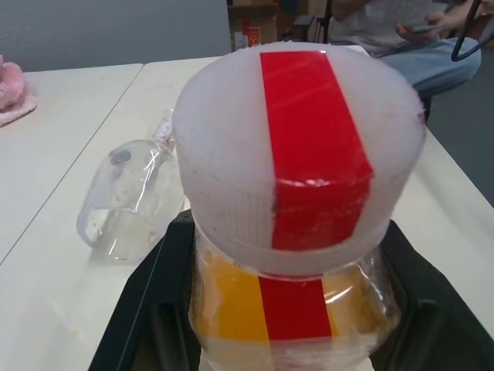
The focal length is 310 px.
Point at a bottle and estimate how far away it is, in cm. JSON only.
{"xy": [282, 222], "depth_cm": 5.9}
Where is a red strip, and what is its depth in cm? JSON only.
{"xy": [319, 214], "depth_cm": 5.9}
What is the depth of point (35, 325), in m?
0.20
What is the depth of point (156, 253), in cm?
6.9
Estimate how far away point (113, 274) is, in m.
0.23
